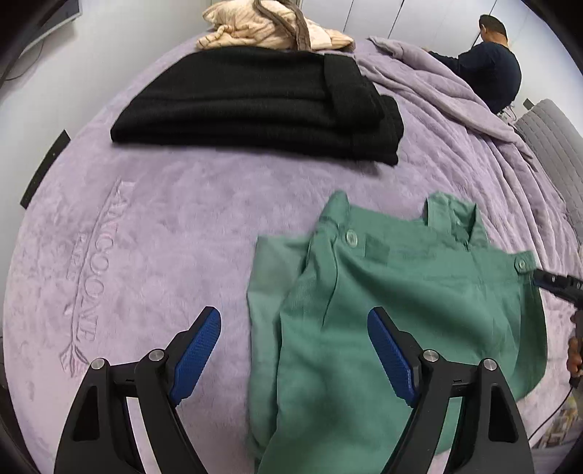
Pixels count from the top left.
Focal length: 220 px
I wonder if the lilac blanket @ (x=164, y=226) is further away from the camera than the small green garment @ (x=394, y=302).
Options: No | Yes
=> Yes
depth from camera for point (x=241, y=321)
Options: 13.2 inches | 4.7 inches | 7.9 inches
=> 7.9 inches
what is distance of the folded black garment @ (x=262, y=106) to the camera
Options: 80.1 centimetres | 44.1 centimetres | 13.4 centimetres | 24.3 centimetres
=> 24.3 centimetres
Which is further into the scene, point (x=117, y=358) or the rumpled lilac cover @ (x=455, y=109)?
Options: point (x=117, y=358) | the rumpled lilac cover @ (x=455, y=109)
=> the rumpled lilac cover @ (x=455, y=109)
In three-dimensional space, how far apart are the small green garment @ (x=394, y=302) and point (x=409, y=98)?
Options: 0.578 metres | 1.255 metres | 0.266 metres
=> 0.578 metres
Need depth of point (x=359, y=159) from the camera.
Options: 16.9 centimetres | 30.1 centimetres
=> 30.1 centimetres
